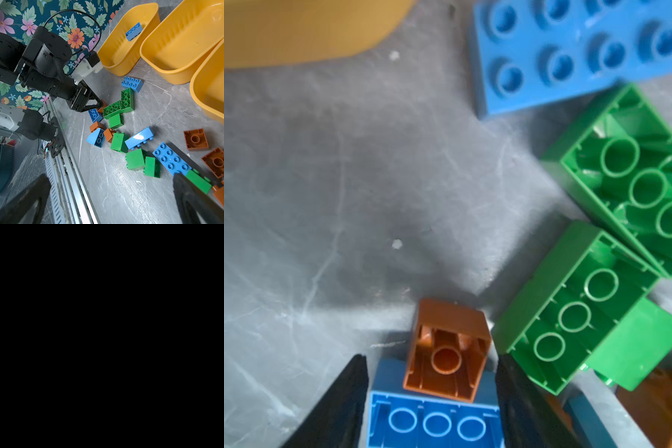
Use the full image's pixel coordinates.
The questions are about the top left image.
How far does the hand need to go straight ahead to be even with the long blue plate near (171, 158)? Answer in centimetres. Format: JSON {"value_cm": 10.5}
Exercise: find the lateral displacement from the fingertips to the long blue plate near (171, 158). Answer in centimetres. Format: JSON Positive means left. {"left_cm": -11.6}
